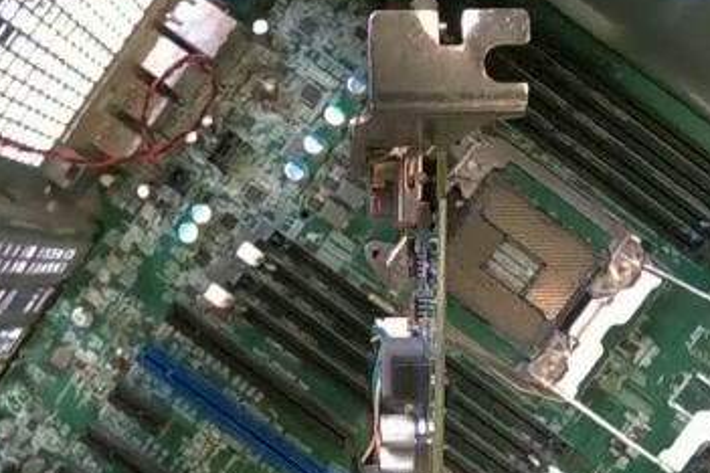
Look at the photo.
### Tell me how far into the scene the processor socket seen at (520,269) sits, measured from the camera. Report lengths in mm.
317 mm

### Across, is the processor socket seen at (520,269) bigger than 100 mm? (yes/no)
no

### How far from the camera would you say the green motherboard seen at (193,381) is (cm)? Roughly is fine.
32 cm

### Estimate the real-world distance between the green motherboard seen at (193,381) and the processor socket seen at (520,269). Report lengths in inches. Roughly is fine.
5 in

